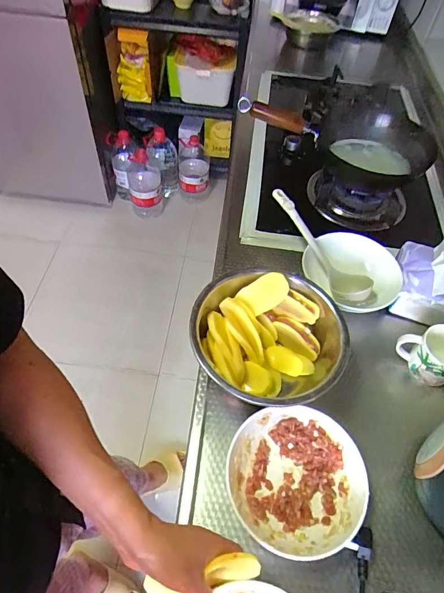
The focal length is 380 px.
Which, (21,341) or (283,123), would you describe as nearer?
(21,341)

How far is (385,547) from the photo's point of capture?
494 millimetres

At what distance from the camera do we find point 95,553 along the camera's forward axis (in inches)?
42.80

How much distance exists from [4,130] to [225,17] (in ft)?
3.477

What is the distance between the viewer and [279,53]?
1.468 metres

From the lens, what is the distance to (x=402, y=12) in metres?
1.719

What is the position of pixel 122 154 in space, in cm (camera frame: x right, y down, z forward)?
(-45.1, -64.0, 174.2)

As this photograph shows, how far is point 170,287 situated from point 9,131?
996 mm

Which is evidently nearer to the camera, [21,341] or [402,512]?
[21,341]

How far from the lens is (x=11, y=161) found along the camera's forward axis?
5.908 ft

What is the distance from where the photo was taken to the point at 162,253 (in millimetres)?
1828

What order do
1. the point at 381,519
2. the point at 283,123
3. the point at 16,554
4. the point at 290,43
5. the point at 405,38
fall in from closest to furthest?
the point at 16,554, the point at 381,519, the point at 283,123, the point at 290,43, the point at 405,38

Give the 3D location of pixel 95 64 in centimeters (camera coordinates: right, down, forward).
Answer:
(-51.3, -94.0, 156.3)

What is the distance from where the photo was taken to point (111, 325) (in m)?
1.648

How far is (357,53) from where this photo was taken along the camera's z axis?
1.689 meters

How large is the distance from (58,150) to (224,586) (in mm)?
1847

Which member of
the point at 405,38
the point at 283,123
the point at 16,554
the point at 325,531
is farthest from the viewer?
the point at 405,38

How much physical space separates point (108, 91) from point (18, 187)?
64.7 cm

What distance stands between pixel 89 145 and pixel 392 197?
141.4 cm

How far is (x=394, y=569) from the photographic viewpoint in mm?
488

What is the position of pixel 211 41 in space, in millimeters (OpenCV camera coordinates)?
(-43, -1040, 1571)

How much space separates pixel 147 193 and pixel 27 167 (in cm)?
60.0

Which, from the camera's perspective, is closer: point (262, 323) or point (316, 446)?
point (316, 446)
